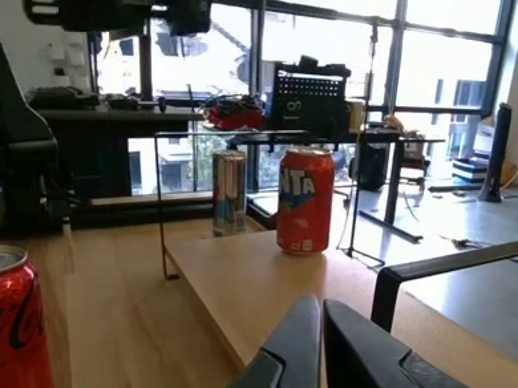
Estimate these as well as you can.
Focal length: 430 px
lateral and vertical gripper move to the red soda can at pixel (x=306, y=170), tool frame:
Right: 1 centimetre, down: 4 centimetres.
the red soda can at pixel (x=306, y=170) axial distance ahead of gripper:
38 centimetres.
